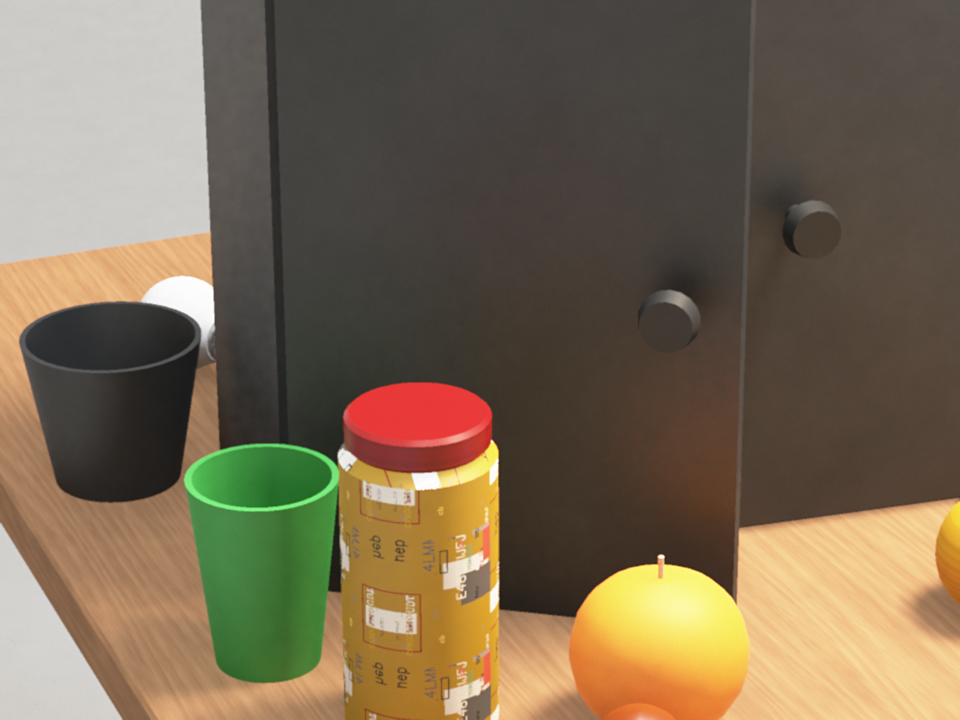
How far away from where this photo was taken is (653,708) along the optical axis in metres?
1.294

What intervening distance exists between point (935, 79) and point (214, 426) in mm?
434

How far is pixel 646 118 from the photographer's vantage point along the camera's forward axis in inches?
52.87

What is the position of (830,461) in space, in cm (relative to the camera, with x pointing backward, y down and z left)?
(-153.2, 5.0, -17.3)

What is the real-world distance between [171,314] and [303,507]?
0.868 feet

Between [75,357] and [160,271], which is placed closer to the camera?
[75,357]

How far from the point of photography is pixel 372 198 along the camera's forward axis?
54.63 inches

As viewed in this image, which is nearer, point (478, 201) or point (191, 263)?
point (478, 201)

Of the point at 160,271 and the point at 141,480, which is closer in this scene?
the point at 141,480

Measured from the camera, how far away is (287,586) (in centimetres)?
137.6

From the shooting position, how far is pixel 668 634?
1313 mm

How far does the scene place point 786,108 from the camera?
4.756ft

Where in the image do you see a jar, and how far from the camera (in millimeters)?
(419,555), 1293 millimeters

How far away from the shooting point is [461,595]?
51.43 inches

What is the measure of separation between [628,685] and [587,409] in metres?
0.146

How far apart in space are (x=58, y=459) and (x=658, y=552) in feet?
1.078

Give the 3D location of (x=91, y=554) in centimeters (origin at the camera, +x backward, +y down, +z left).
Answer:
(-151.5, 9.5, 18.9)

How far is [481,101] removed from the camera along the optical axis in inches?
53.43
